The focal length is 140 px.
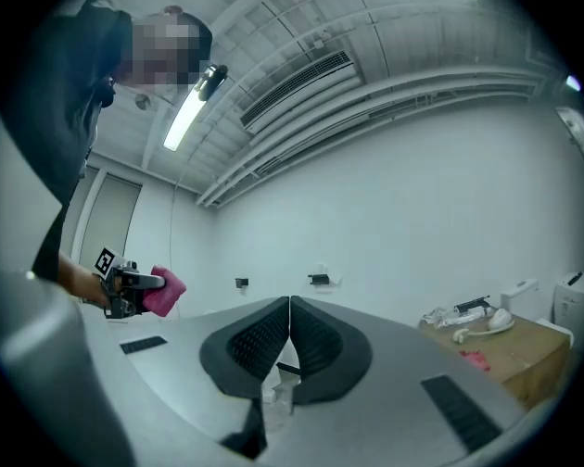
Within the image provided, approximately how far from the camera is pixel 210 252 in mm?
2456

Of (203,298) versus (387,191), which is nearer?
(387,191)

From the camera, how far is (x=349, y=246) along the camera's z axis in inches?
45.57

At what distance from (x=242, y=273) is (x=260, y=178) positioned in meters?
1.412

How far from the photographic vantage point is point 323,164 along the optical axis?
146.5 cm

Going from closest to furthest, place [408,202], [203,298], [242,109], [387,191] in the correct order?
[408,202] < [387,191] < [242,109] < [203,298]

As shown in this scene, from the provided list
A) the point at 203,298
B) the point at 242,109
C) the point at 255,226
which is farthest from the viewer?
the point at 203,298

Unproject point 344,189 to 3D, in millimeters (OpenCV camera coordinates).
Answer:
(509, -427, 1276)

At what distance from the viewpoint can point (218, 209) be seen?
272.4cm

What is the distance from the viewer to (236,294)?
6.155 ft

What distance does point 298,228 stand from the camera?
1.491 metres

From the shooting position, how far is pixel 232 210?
2.362m

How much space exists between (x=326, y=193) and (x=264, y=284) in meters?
1.258

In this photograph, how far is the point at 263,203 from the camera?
74.90 inches

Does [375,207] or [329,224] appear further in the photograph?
[329,224]

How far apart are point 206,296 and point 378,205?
2879 mm

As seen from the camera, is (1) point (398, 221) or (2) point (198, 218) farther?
(2) point (198, 218)

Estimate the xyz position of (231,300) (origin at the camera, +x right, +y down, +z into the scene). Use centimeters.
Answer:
(-92.3, 102.8, 192.2)

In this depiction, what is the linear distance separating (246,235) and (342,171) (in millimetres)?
1519

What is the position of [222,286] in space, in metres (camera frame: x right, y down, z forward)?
(-1.171, 0.898, 2.126)

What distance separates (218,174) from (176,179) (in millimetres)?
777

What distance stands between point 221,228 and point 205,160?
4.026 feet

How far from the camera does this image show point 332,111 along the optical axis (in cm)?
110.7
